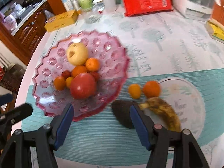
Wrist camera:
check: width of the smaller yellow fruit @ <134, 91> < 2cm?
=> no
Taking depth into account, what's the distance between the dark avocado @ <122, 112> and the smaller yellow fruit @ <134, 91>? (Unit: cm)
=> 7
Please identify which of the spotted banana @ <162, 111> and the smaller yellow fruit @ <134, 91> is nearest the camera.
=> spotted banana
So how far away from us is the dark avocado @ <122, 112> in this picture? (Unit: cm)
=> 20
